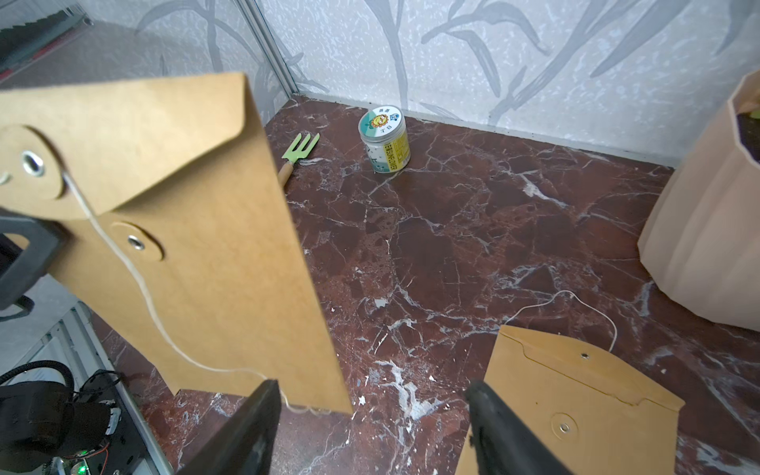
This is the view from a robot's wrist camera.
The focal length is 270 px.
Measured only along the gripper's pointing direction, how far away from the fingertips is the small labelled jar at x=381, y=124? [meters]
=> Still 0.446m.
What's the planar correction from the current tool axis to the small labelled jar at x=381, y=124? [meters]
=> Move the gripper 0.014m to the right and 0.046m up.
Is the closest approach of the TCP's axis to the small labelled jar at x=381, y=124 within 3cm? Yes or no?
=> no
